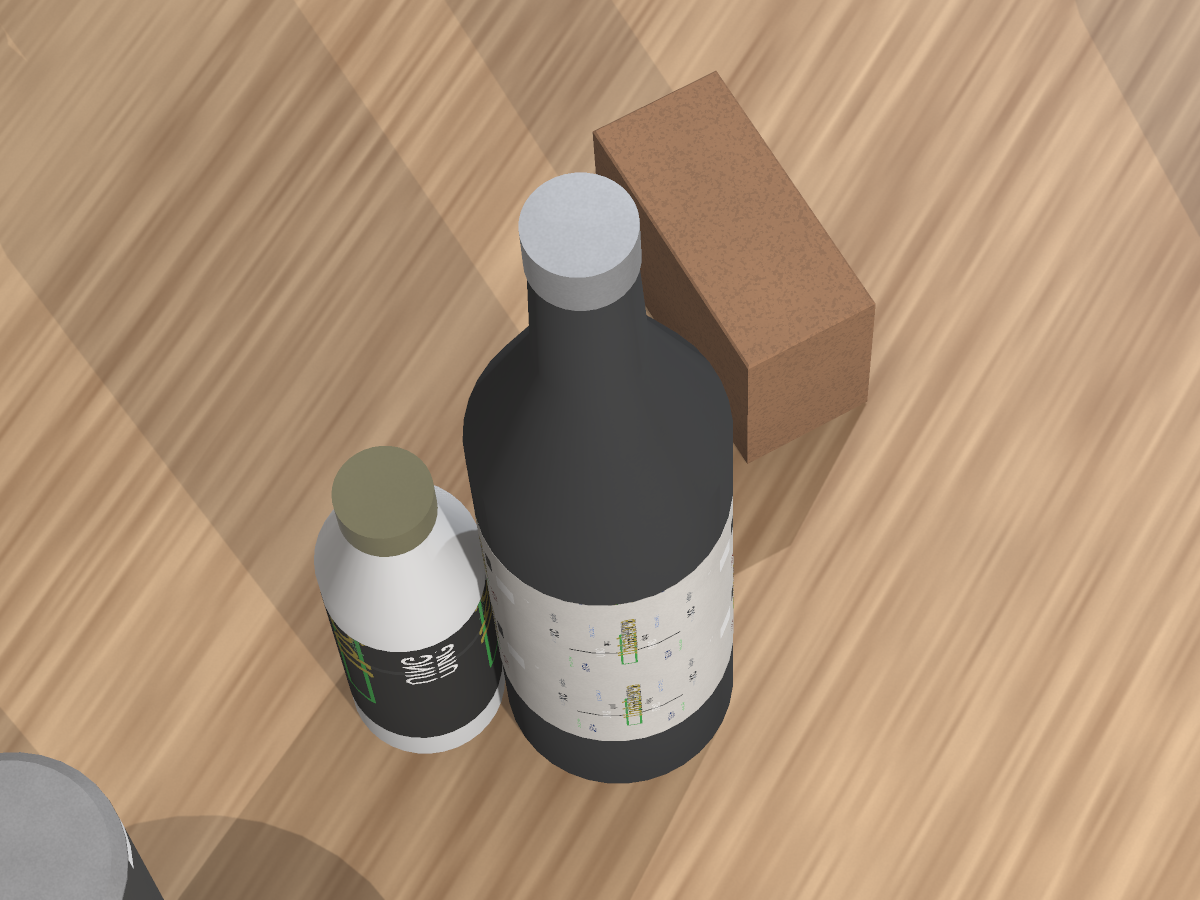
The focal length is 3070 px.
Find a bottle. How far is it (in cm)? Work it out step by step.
Pixel: (409, 603)
Edges: (327, 614), (487, 584)
Size in pixels = sqrt((487 - 327)^2 + (614 - 584)^2) = 163 px
Real size ≈ 4.9 cm
Distance = focal length * real size / size in pixels = 3070 * 4.9 / 163 = 92.3 cm
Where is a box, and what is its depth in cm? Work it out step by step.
Pixel: (741, 264)
Edges: (635, 110), (833, 418)
Size in pixels = sqrt((833 - 635)^2 + (418 - 110)^2) = 366 px
Real size ≈ 12.6 cm
Distance = focal length * real size / size in pixels = 3070 * 12.6 / 366 = 105.7 cm
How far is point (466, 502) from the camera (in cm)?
106.0
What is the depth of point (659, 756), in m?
1.00
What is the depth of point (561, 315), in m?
0.77
